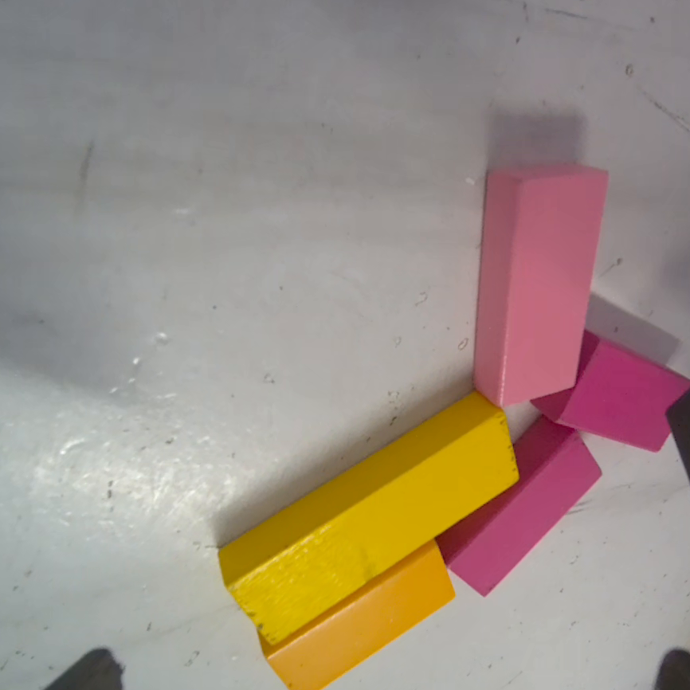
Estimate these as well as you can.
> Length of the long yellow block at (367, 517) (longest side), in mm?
88 millimetres
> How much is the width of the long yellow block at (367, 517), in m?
0.031 metres
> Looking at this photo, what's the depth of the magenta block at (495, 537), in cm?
17.9 centimetres
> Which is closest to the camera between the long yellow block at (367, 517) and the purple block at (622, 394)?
The long yellow block
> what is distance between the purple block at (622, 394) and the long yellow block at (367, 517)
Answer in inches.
3.6 inches
